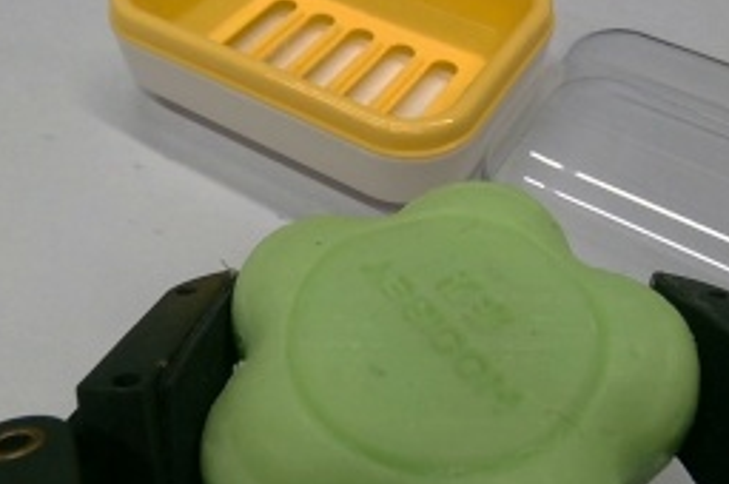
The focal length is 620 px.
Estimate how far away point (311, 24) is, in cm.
23.6
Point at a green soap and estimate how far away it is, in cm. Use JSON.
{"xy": [454, 405], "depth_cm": 6.7}
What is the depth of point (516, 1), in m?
0.206
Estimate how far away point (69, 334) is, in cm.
17.1
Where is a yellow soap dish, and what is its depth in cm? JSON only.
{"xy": [354, 55], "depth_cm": 22.6}
